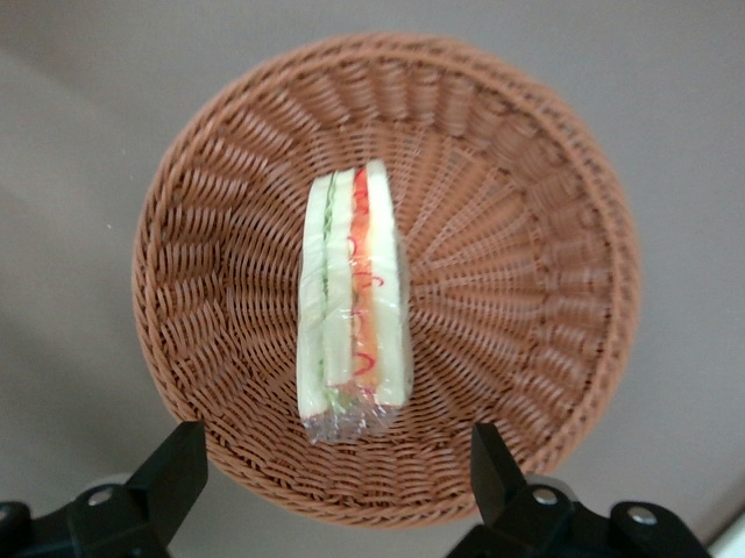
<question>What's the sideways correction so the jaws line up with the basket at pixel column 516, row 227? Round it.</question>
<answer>0.10m right.</answer>
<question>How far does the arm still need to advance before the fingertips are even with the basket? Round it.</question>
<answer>0.14m.</answer>
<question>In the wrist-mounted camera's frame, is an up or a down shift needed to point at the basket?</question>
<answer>Up.</answer>
